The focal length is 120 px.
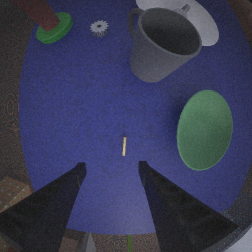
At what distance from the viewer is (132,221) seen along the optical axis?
235 mm

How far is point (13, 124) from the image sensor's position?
0.762 metres

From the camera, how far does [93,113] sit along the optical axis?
0.196m

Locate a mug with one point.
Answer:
(164,36)

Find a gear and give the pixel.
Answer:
(100, 30)

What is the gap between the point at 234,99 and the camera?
0.208 metres

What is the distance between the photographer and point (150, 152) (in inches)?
8.30

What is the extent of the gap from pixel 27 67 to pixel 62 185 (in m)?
0.276

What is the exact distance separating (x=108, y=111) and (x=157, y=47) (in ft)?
0.444

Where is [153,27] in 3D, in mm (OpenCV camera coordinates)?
(40, -138, 116)

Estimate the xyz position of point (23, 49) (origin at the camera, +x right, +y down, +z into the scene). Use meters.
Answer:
(-1.052, -0.841, 0.667)

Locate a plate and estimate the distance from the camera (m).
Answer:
(203,36), 0.175 m

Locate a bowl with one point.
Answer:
(204,130)

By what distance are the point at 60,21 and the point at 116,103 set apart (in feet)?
0.761

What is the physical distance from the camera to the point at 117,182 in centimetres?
21.6

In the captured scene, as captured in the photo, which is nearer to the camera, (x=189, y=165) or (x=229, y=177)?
(x=189, y=165)

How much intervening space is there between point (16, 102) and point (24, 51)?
1.805 feet

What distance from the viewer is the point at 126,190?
0.219 metres

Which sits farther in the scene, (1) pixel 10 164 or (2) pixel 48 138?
(1) pixel 10 164

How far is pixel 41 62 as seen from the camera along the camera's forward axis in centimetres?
17.5

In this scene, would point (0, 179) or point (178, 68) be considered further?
point (0, 179)
